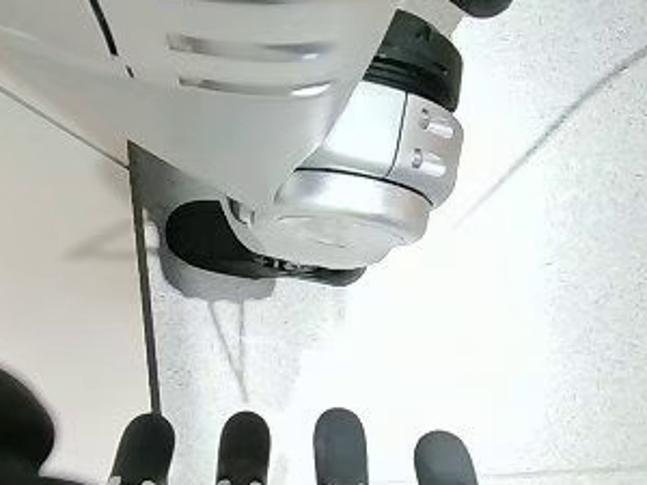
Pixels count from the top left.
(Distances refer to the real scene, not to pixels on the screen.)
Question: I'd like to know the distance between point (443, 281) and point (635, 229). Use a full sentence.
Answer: The actual distance between point (443, 281) and point (635, 229) is close to 0.167 m.

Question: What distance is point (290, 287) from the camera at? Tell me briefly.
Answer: In camera coordinates, point (290, 287) has a depth of 0.625 m.

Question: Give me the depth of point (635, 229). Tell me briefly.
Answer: Point (635, 229) is at a depth of 0.622 m.

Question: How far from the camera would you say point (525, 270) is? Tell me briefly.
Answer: Point (525, 270) lies at roughly 0.621 m from the camera.

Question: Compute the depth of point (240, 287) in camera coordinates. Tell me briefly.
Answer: Point (240, 287) has a depth from the camera of 0.624 m.

